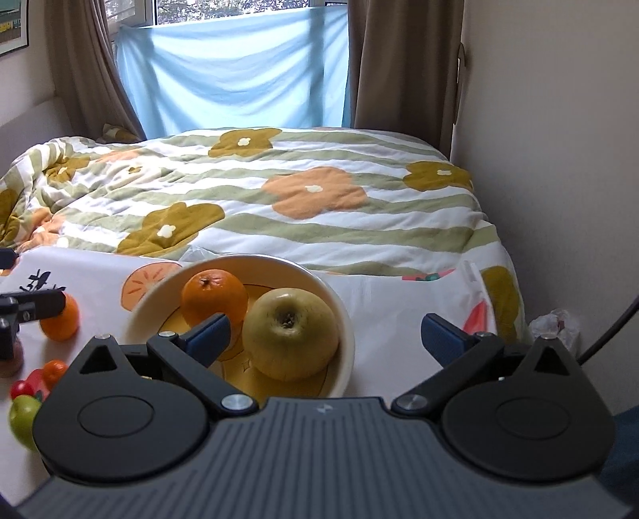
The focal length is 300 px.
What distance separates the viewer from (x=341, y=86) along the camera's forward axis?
53.31 inches

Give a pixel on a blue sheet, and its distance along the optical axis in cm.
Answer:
[236, 68], 127.9 cm

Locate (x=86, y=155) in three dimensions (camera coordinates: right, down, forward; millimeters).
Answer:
(-1126, -433, 1030)

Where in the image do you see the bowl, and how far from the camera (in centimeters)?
[346, 319], 23.2 centimeters

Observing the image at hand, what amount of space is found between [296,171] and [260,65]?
804mm

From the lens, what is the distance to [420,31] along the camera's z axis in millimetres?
996

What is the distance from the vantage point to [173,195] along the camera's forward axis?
0.837 metres

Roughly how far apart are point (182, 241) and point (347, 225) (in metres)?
0.396

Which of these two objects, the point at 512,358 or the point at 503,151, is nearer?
the point at 512,358

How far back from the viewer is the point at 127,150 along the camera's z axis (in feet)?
3.547

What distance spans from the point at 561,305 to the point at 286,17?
1.587 metres

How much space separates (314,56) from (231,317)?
4.683 ft

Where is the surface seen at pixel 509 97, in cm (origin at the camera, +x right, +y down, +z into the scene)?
(61.1, -49.1, 74.3)

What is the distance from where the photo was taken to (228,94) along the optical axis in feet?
4.460

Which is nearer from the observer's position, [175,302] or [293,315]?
[293,315]

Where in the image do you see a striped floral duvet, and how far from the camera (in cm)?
(280,200), 77.7 cm

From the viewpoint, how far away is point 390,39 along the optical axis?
1.023 meters

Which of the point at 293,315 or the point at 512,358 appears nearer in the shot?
the point at 512,358

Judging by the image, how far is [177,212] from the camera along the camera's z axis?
0.742m

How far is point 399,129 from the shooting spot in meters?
1.308
